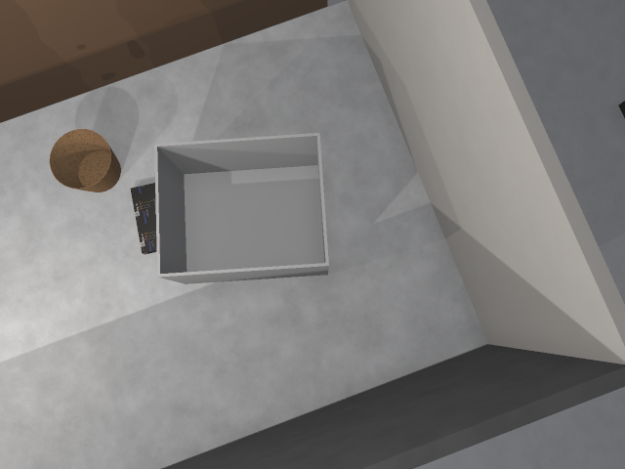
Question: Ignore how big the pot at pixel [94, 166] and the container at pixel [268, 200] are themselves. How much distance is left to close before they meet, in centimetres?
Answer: 12.2

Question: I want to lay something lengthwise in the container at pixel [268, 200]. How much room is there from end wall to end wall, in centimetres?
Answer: 30.1

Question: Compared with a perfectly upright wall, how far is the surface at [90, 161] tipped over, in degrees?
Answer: 89

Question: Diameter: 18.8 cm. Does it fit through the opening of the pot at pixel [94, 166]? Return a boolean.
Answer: false

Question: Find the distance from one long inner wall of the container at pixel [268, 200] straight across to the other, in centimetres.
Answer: 24.0

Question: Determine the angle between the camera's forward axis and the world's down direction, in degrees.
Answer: 9

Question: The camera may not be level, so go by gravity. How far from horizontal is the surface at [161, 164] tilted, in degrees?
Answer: 89

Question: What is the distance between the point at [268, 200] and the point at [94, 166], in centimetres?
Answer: 40.2

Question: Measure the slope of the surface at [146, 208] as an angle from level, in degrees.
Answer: 0

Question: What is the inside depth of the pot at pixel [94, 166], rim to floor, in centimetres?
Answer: 10.1

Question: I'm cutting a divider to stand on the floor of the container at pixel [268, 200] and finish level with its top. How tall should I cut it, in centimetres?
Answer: 20.4

